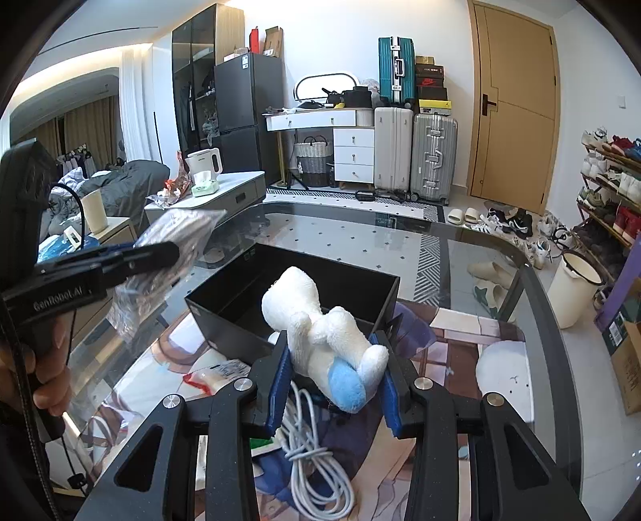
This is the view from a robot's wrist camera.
Of the open black box at column 230, row 328 and the printed mat at column 461, row 361, the one sitting further away is the printed mat.
In the real scene, the bag at column 190, row 238 and the open black box at column 230, row 328 are separated by 79mm, point to point.
The image puts the bag at column 190, row 238 at a depth of 157mm.
